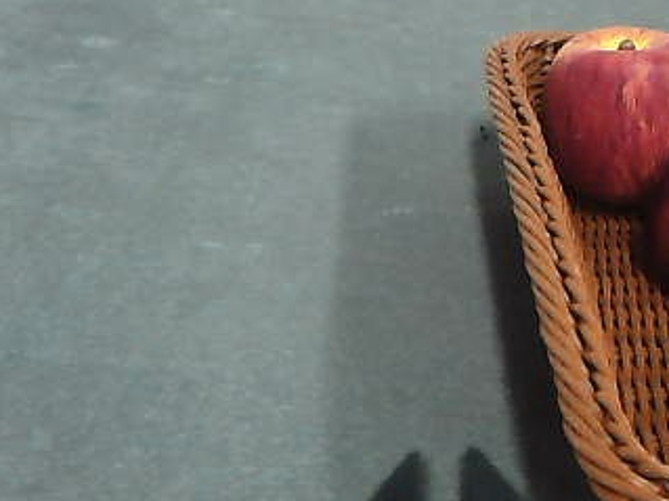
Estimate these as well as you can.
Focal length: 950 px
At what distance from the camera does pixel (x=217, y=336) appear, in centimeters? 32.9 cm
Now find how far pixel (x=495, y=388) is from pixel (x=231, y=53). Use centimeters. 29.5 cm
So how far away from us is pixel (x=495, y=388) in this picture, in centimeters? 31.3 cm
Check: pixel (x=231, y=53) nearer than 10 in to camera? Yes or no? no
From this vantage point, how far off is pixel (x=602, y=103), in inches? 14.4 in
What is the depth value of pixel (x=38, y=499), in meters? 0.268 m
